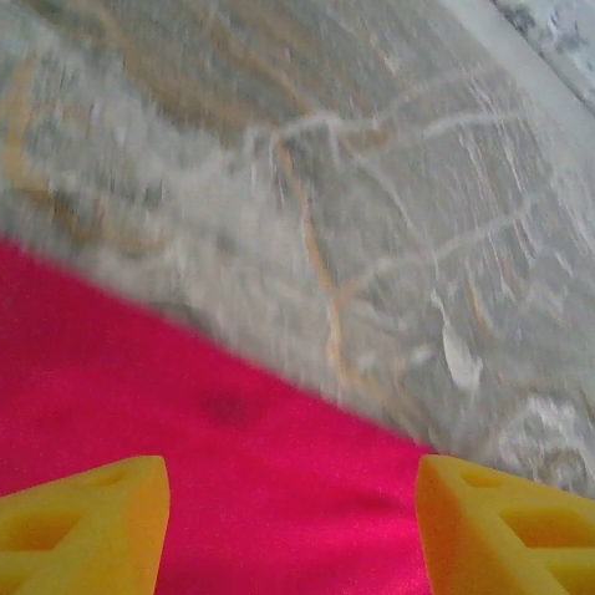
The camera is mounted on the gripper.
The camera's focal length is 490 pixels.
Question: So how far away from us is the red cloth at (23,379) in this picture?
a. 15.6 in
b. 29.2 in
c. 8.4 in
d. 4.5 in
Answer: d. 4.5 in

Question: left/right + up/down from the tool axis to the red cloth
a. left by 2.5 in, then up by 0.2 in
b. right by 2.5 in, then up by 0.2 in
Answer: a. left by 2.5 in, then up by 0.2 in

